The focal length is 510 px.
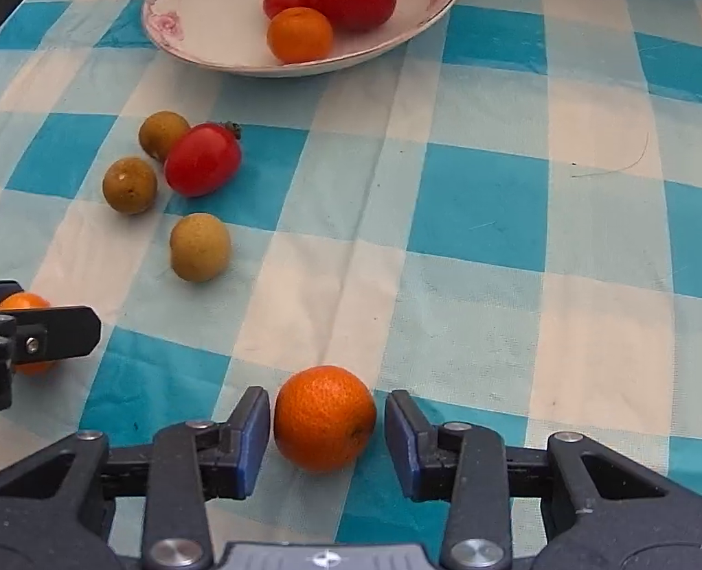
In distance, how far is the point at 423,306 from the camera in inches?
7.61

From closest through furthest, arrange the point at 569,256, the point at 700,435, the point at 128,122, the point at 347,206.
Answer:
1. the point at 700,435
2. the point at 569,256
3. the point at 347,206
4. the point at 128,122

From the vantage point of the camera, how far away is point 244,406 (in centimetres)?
12.0

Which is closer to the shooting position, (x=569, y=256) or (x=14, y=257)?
(x=569, y=256)

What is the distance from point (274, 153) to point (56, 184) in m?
0.122

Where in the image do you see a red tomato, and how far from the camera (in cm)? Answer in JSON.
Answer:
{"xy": [203, 158], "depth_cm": 20.9}

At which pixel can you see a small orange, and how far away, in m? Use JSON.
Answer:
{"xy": [300, 35], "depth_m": 0.229}

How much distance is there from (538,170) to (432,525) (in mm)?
153

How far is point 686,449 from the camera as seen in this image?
0.153 metres

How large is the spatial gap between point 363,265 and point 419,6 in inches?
6.22

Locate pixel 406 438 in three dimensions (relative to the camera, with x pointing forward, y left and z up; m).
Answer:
(0.107, -0.012, -0.033)

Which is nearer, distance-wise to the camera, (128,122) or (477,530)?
(477,530)

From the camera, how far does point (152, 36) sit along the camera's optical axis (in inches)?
9.10

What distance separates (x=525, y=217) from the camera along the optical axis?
0.204 meters

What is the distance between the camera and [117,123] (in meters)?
0.253

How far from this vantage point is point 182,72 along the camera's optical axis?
0.871 feet

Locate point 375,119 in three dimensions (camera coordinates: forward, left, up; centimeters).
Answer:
(23.6, -1.2, 7.9)

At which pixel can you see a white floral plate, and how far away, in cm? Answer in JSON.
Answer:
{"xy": [211, 11], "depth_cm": 27.4}

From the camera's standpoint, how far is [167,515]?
6.4cm

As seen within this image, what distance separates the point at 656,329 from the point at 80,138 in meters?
0.300
